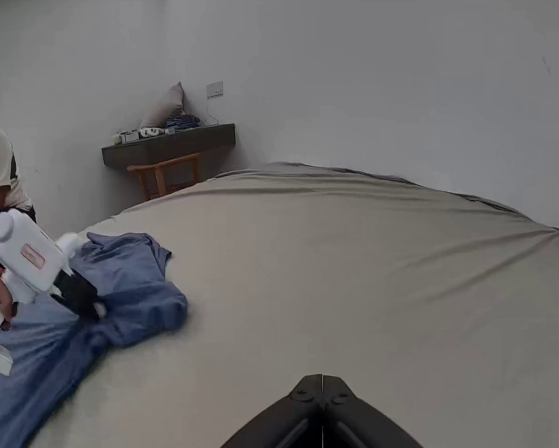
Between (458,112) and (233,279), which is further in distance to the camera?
(458,112)

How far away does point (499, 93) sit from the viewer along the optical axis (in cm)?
71.4

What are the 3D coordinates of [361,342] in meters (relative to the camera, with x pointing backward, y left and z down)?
(-0.325, -0.110, 0.161)

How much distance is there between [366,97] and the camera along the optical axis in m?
1.088

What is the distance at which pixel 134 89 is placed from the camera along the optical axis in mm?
1822

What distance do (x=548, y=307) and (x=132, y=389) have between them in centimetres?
73.2

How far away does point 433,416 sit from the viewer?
0.663 ft

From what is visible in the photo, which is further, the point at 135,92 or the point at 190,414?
the point at 135,92

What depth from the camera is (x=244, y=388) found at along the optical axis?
273 mm

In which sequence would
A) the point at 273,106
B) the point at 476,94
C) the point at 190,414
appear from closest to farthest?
1. the point at 190,414
2. the point at 476,94
3. the point at 273,106

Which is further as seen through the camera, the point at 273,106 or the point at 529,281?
the point at 273,106

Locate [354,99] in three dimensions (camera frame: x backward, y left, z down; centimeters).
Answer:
(-112.8, -32.1, -58.8)

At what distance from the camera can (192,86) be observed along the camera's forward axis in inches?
70.87

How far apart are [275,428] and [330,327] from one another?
0.312 meters

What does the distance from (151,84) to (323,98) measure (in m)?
1.556

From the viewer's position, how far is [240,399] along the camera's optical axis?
0.259m

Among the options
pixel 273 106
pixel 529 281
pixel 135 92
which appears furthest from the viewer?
pixel 135 92

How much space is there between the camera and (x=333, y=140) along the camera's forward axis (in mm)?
1267

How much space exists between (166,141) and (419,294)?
139.3cm

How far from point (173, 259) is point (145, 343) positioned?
0.252 meters

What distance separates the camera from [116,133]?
1677 millimetres

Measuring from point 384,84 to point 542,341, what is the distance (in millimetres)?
1109

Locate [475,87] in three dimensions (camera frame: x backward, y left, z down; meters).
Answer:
(-0.773, -0.726, -0.585)
